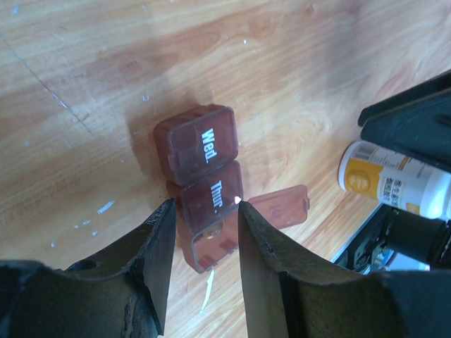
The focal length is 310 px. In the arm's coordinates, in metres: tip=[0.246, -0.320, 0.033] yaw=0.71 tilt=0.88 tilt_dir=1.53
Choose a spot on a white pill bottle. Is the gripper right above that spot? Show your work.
White pill bottle: pixel (383, 175)
Going straight down, the gripper lands at: (204, 206)
Error right in the image ≈ 0.187 m
Error up in the image ≈ -0.017 m (measured in the arm's xy plane; from this camera angle, the point appears above the landing spot)
Image right, in the arm's axes = (cos(yaw), sin(yaw)) = (cos(0.71), sin(0.71)) = (0.758, 0.652)
Image up, in the arm's axes = (-sin(yaw), cos(yaw)) = (-0.652, 0.758)
Move = error right × image right + error up × image up = 0.187 × (0.758, 0.652) + (-0.017) × (-0.652, 0.758) = (0.153, 0.109) m
Goal = tip + move = (0.246, -0.320) + (0.153, 0.109) = (0.399, -0.211) m
Length of the move = √(0.153² + 0.109²) = 0.188 m
Lined up (within 0.02 m)? 0.188 ≥ 0.02, so no
